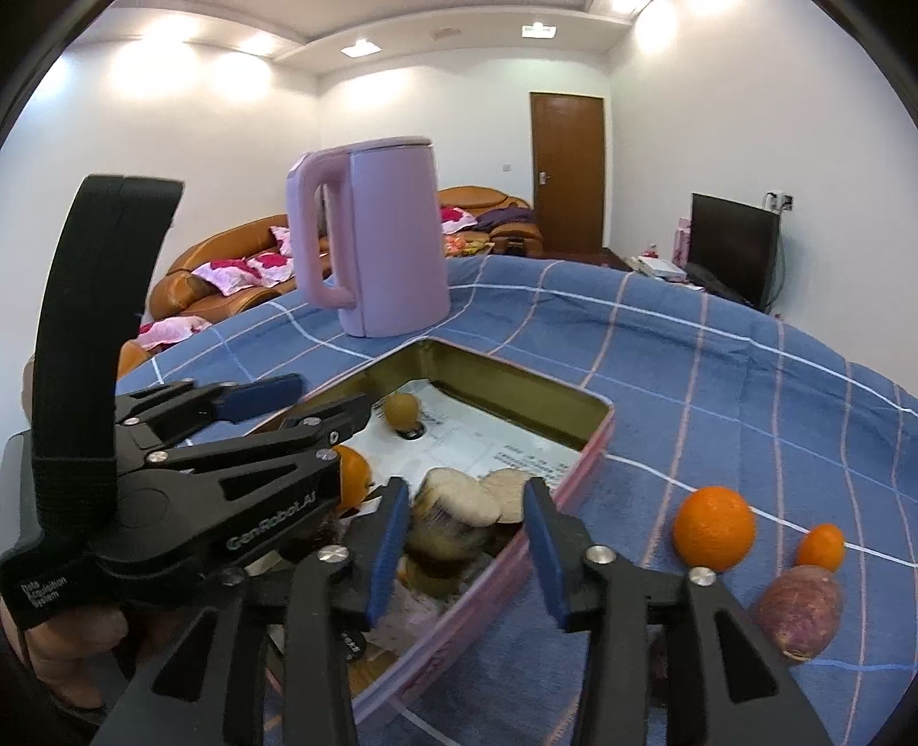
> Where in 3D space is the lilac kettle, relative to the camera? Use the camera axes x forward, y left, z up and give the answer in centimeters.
(31.6, 8.2, 15.7)
